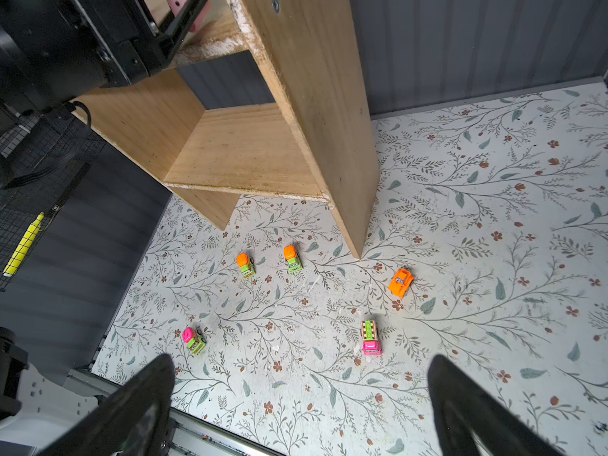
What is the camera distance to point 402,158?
59.8cm

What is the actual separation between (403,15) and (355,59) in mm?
254

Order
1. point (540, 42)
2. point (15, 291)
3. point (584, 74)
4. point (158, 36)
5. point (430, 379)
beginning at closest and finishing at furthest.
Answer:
1. point (430, 379)
2. point (158, 36)
3. point (540, 42)
4. point (584, 74)
5. point (15, 291)

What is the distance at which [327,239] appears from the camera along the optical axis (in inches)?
22.79

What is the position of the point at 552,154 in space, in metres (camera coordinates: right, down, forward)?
(0.463, -0.128, 0.479)

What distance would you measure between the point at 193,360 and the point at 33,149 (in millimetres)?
596

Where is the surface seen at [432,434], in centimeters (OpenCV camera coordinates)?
(18.3, 27.7, 37.4)

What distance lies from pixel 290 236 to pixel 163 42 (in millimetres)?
475

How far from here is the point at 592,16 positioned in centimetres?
45.4

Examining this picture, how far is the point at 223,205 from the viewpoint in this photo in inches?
27.36

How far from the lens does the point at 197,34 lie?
0.707 feet

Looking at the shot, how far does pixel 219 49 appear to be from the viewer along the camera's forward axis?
20.7 centimetres

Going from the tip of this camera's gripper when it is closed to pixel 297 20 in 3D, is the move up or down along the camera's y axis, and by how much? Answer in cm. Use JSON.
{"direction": "up", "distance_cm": 22.4}

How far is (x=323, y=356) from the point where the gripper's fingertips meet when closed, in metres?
0.42

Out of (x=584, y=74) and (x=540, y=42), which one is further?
(x=584, y=74)

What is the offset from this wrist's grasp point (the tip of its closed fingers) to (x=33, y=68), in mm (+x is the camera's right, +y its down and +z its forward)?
(-148, -131, 43)

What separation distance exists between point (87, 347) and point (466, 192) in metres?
1.04

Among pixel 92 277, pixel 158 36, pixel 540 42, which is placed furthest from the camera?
pixel 92 277

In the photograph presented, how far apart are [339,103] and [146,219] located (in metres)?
0.80

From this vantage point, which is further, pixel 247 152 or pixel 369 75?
pixel 369 75

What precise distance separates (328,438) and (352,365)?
0.354 feet

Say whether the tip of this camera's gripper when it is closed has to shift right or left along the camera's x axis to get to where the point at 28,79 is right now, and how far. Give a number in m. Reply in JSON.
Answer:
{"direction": "left", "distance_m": 0.151}

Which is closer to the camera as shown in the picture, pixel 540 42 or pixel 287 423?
pixel 287 423

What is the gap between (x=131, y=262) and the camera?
2.718 ft

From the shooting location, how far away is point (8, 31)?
5.04 inches

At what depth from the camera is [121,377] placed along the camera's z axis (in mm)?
616

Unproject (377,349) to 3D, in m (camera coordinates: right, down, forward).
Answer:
(0.120, 0.187, 0.427)
